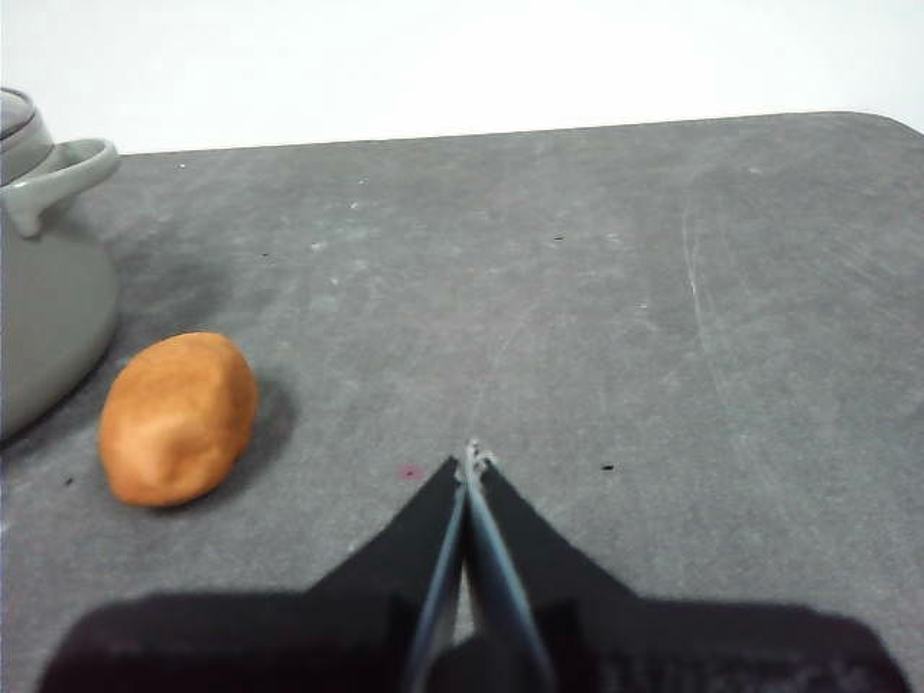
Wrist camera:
In image coordinates, the gripper lies on the following side of the pot near <59, 273>: right.
To be horizontally centred in the photo, the lid near <18, 109> would need to move right.
Looking at the image, the lid near <18, 109> is positioned relative to the pot near <59, 273> in this vertical direction: up.
